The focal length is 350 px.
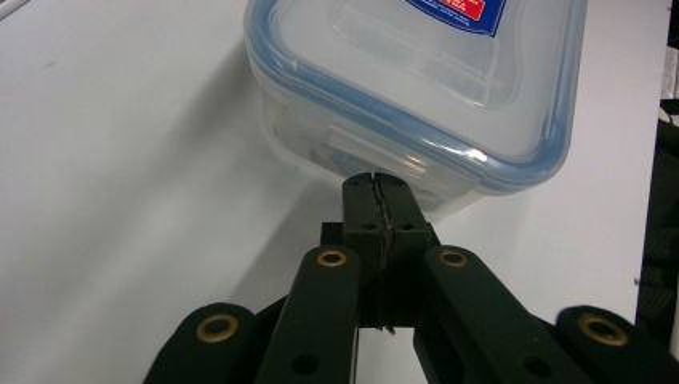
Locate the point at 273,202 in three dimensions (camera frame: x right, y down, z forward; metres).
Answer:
(-0.024, 0.004, 0.124)

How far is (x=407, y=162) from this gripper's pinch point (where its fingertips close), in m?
0.022

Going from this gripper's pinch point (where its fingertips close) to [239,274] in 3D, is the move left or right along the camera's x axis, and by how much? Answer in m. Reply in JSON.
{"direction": "left", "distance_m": 0.042}

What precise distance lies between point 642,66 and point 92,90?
27.6 cm

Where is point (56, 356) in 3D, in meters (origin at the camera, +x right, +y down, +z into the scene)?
(-0.078, 0.045, 0.095)

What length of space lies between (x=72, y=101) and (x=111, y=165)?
1.14 inches

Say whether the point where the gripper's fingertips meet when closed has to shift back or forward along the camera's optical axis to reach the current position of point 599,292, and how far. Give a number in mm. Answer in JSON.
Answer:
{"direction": "forward", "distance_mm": 25}

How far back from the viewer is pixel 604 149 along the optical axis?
0.168 m

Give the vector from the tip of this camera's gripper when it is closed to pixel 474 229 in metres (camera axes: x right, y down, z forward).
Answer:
(0.044, 0.007, 0.024)

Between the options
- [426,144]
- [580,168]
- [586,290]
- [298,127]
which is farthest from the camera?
[580,168]

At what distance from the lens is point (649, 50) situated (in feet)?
0.673

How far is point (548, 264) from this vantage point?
13.8 cm

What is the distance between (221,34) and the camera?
0.477 ft

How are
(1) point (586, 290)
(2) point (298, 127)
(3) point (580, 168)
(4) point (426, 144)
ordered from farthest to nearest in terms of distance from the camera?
(3) point (580, 168), (1) point (586, 290), (2) point (298, 127), (4) point (426, 144)

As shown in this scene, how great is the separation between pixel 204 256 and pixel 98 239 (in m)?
0.032

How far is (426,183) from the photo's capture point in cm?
10.7

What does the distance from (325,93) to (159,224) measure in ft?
0.229

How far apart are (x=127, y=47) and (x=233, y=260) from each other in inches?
3.70

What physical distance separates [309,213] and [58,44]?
0.113 metres

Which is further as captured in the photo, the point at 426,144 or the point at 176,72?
the point at 176,72

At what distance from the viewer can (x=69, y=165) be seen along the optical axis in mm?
114

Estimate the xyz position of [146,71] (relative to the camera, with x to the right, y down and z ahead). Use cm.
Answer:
(-7.4, -4.6, 13.2)

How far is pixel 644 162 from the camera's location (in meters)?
0.171

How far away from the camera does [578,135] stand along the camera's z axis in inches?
6.61

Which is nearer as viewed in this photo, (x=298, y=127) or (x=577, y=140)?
(x=298, y=127)

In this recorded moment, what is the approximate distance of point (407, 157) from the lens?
99 mm

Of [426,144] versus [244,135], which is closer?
[426,144]
